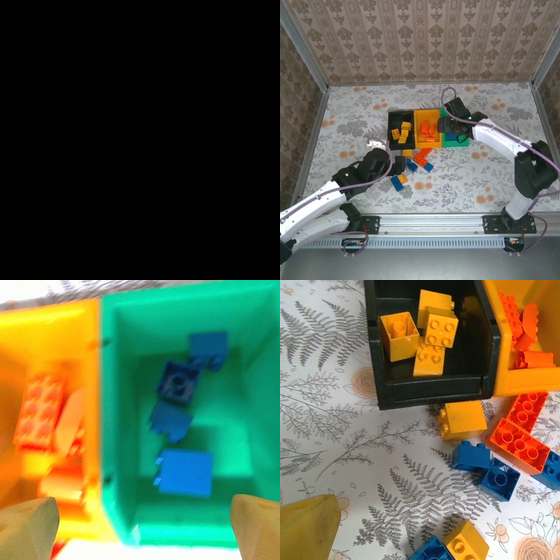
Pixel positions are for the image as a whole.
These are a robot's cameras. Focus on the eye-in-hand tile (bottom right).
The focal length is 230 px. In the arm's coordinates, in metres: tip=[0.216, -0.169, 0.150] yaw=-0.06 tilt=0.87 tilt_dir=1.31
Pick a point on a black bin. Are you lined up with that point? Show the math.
Black bin: at (434, 390)
Going straight down, the gripper lands at: (418, 510)
Error right in the picture ~ 0.007 m
Error up in the picture ~ 0.109 m
Picture right, in the arm's axes = (cos(yaw), sin(yaw)) = (cos(-0.06), sin(-0.06)) = (0.998, -0.060)
Picture up, in the arm's axes = (-sin(yaw), cos(yaw)) = (0.060, 0.998)
Move = error right * picture right + error up * picture up = 0.007 * (0.998, -0.060) + 0.109 * (0.060, 0.998) = (0.014, 0.108) m
Target = tip + move = (0.216, -0.169) + (0.014, 0.108) = (0.230, -0.061) m
Distance to move = sqrt(0.014**2 + 0.108**2) = 0.109 m
Lined up (within 0.02 m)? 0.109 >= 0.02, so no
